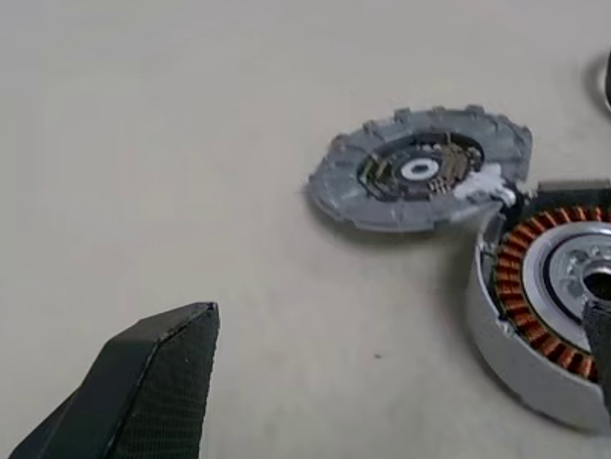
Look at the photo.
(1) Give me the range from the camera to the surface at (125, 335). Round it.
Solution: Depth: 8 cm.
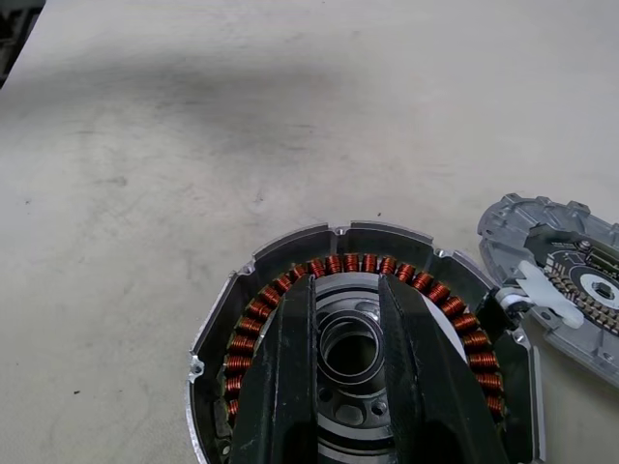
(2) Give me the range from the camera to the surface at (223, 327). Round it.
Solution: Depth: 11 cm.
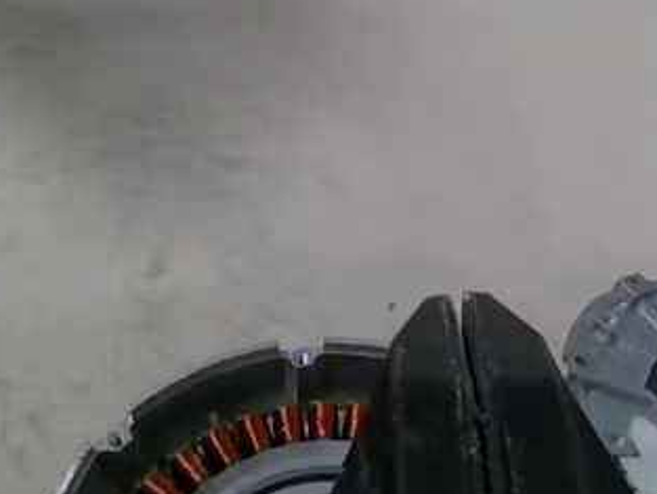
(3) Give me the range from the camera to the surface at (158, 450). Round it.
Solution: Depth: 13 cm.
